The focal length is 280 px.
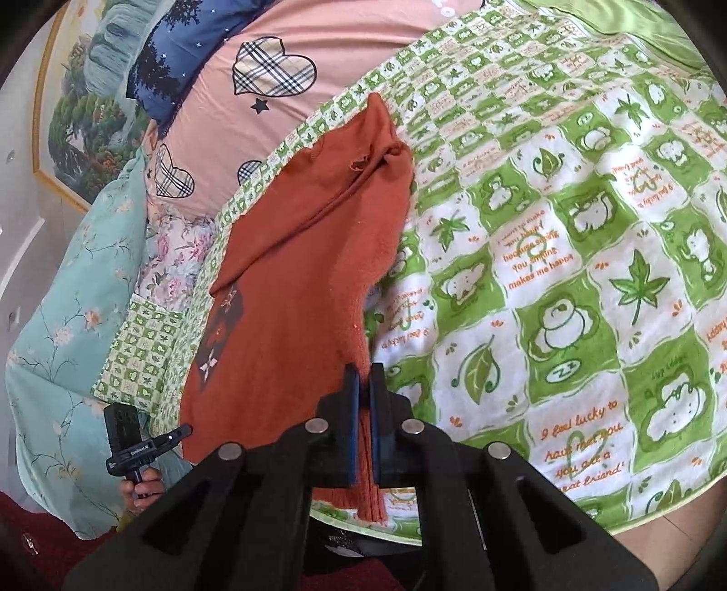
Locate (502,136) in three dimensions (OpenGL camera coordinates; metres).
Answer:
(0.111, 0.128, -0.171)

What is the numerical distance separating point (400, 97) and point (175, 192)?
766 mm

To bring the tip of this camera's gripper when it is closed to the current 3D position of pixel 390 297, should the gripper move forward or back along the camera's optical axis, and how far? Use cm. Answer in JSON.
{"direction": "forward", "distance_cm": 4.6}

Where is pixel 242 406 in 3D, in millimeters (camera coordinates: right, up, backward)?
(-128, -114, -269)

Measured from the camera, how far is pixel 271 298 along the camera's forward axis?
0.334 metres

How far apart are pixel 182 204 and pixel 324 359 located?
34.91 inches

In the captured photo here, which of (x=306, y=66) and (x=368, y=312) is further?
(x=306, y=66)

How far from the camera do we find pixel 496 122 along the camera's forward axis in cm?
18.7

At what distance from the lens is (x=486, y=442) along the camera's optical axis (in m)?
0.093

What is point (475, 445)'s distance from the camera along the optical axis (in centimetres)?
9.7

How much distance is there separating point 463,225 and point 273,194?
0.481m

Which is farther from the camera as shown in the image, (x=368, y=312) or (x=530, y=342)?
(x=368, y=312)

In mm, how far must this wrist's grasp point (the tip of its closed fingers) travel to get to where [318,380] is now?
85

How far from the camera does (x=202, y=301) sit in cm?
63.9

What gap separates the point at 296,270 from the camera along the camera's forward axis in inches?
12.65

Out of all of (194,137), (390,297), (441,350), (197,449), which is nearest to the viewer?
(441,350)

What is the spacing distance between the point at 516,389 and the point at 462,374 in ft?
0.090

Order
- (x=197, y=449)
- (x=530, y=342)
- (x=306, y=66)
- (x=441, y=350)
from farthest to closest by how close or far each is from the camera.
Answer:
(x=306, y=66) > (x=197, y=449) > (x=441, y=350) > (x=530, y=342)

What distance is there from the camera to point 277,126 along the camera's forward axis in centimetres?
57.0

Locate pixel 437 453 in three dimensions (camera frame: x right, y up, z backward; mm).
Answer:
(21, -41, -65)

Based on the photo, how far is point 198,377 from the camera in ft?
1.329

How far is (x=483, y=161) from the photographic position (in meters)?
0.172

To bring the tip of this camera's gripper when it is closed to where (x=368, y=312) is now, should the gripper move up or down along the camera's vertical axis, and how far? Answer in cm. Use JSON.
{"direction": "up", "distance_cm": 2.9}

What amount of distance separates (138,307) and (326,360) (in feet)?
2.703

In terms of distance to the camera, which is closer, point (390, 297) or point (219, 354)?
point (390, 297)

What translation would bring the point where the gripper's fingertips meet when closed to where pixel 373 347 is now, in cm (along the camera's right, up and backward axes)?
(0.7, 0.8, -3.9)

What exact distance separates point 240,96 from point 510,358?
0.726 metres
